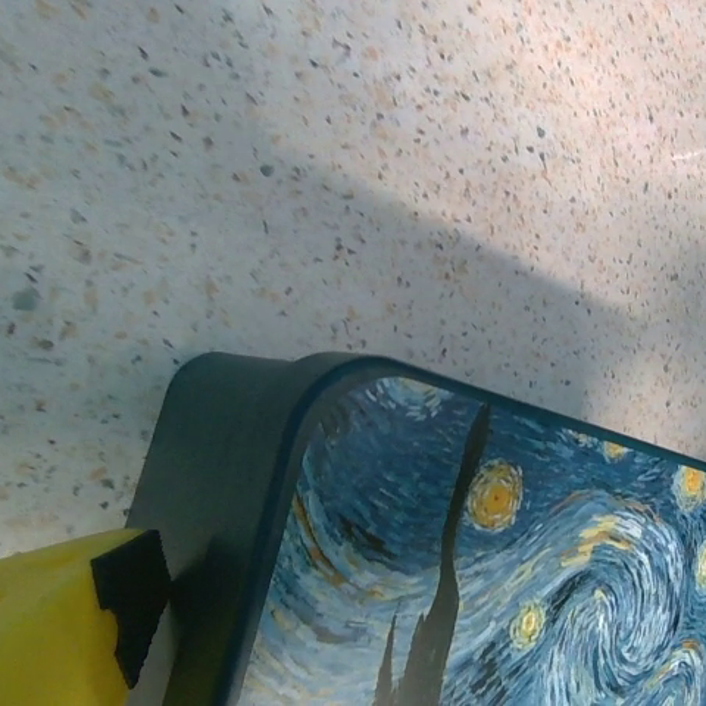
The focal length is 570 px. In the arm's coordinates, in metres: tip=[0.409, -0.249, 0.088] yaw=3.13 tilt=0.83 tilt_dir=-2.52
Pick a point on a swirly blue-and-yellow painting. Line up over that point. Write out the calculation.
Swirly blue-and-yellow painting: pixel (480, 555)
Going straight down, the gripper lands at: (443, 562)
Error right in the picture ≈ 0.008 m
Error up in the picture ≈ -0.001 m
Picture right, in the arm's axes = (cos(yaw), sin(yaw)) = (cos(3.13), sin(3.13)) = (-1.000, 0.012)
Picture up, in the arm's axes = (-sin(yaw), cos(yaw)) = (-0.012, -1.000)
Move = error right · picture right + error up · picture up = 0.008 · (-1.000, 0.012) + (-0.001) · (-0.012, -1.000) = (-0.008, 0.001) m
Goal = tip + move = (0.409, -0.249) + (-0.008, 0.001) = (0.401, -0.248) m
Distance to move = √((-0.008)² + 0.001²) = 0.008 m
Lined up before the move (within 0.02 m)? 0.008 < 0.02, so yes
